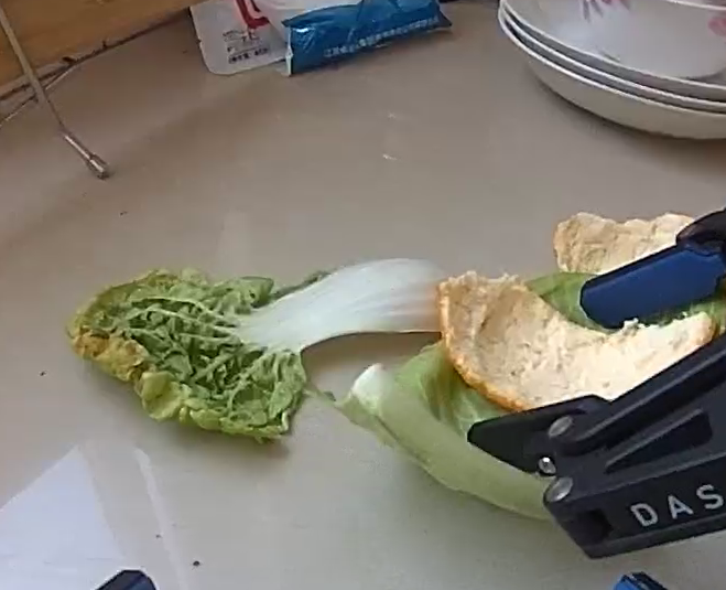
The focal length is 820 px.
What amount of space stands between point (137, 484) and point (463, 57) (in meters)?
0.327

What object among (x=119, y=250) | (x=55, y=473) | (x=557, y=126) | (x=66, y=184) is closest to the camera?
(x=55, y=473)

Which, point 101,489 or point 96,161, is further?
point 96,161

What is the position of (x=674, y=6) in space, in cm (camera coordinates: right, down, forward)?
(14.7, -14.2, 35.9)

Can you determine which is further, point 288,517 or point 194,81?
point 194,81

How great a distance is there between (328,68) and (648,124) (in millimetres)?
176

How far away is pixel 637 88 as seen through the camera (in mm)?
362

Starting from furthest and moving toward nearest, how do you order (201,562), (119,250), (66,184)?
1. (66,184)
2. (119,250)
3. (201,562)

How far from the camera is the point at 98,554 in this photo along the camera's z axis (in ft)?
0.706

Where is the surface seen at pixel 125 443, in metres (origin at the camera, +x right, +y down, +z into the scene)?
(-0.074, 0.045, 0.246)

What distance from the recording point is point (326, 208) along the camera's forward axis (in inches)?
13.52

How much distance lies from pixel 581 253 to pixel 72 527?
0.201m

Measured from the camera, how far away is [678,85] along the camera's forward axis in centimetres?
35.4

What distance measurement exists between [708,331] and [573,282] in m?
0.055

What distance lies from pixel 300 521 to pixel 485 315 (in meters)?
0.091

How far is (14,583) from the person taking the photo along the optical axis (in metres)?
0.206

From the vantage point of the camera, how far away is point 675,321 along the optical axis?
24.5 cm

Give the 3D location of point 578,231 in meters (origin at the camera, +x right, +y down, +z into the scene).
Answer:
(0.082, -0.025, 0.306)

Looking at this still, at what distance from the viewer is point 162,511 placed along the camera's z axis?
227 millimetres

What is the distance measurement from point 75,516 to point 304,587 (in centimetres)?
7.2

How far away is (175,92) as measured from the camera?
426 mm

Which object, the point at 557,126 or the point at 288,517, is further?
the point at 557,126

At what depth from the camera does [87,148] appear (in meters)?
0.383
